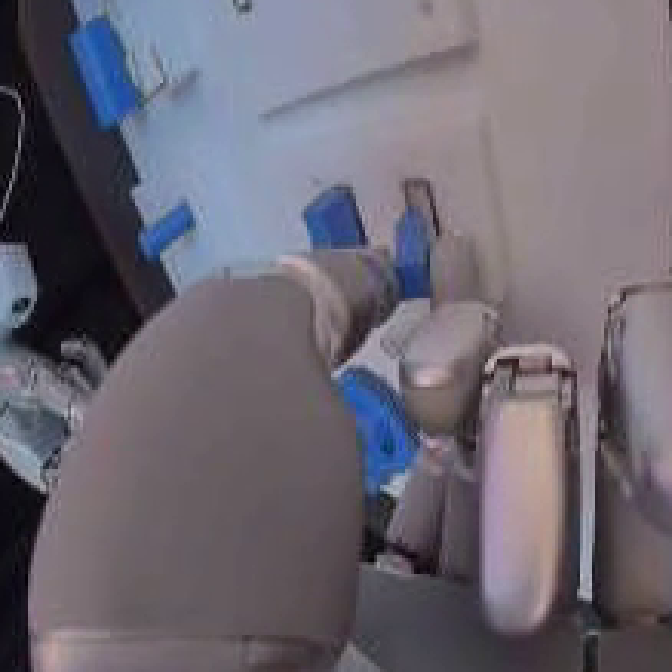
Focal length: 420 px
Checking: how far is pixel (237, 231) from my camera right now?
about 0.242 metres
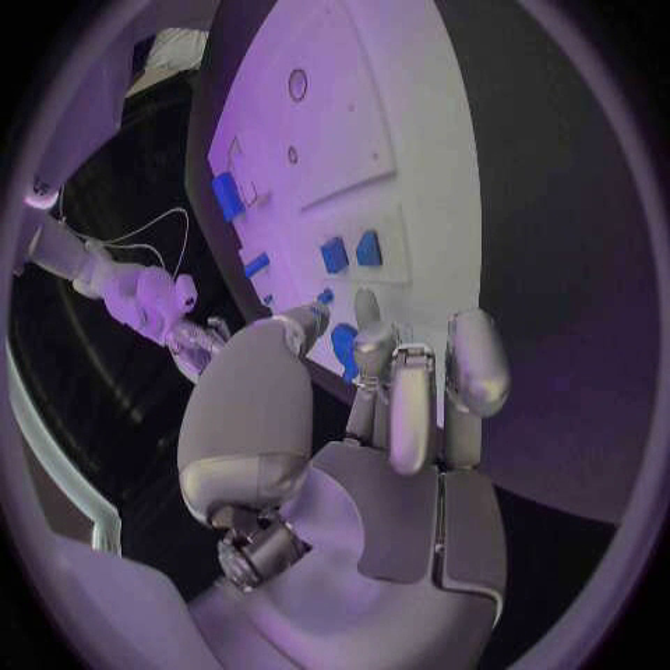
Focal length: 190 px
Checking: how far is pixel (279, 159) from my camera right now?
about 0.147 metres
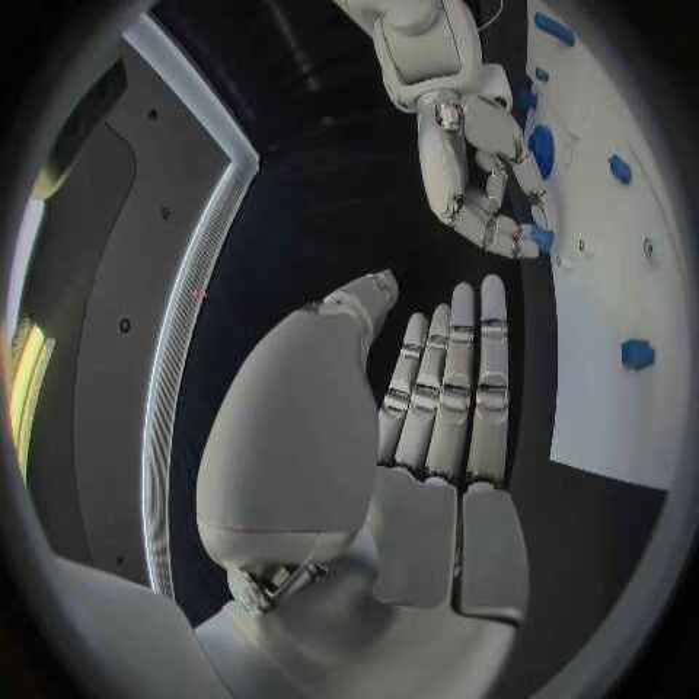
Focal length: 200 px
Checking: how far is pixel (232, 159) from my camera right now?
about 1.048 metres
